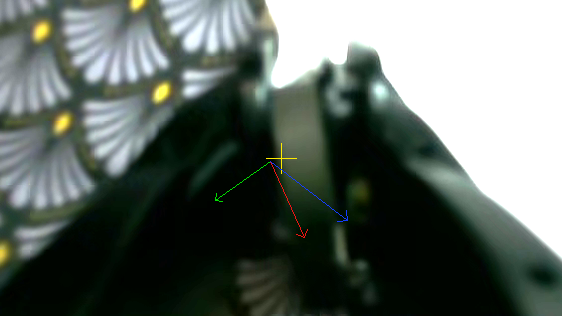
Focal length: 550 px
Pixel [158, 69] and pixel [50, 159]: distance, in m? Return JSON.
{"value_m": 0.039}
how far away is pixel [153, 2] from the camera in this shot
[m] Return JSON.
{"value_m": 0.154}
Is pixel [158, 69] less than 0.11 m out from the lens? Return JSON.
{"value": false}
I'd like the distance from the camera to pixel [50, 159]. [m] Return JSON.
{"value_m": 0.156}
